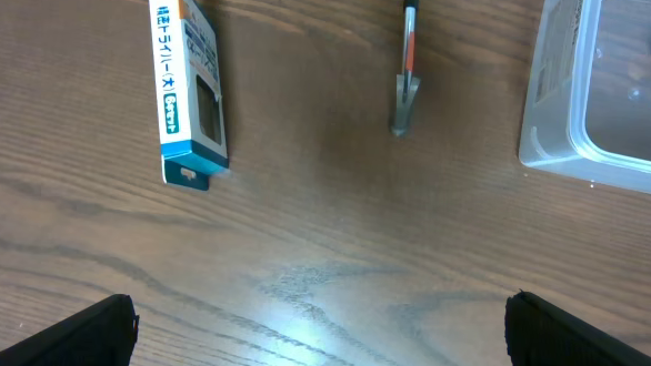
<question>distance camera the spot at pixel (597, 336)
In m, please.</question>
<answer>0.068 metres</answer>
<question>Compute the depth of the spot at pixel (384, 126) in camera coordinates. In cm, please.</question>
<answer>30.5 centimetres</answer>
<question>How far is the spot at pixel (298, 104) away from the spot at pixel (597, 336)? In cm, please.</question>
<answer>27.3 centimetres</answer>
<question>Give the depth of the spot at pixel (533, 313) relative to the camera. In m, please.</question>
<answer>0.083 metres</answer>
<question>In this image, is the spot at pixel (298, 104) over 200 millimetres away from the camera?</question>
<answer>yep</answer>
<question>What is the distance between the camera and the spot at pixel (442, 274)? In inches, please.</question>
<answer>11.4 inches</answer>
